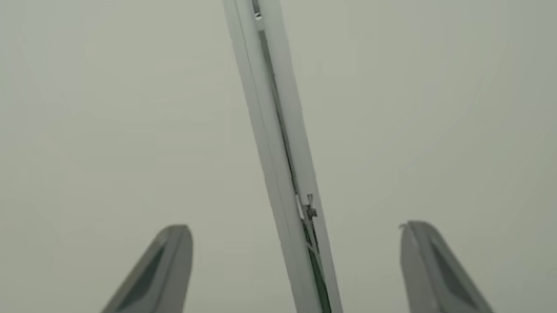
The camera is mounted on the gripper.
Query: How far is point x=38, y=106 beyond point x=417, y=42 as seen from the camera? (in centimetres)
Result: Roughly 18.7 cm.
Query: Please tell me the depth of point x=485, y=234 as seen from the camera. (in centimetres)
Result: Roughly 64.8 cm.
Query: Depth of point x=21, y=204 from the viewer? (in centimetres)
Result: Roughly 87.2 cm.
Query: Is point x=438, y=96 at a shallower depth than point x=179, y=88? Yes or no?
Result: Yes.
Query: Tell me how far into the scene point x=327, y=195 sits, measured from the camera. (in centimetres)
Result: Roughly 70.8 cm.
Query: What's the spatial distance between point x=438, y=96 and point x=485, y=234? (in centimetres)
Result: Roughly 18.6 cm.
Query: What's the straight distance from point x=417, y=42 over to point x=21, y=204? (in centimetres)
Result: Roughly 67.7 cm.
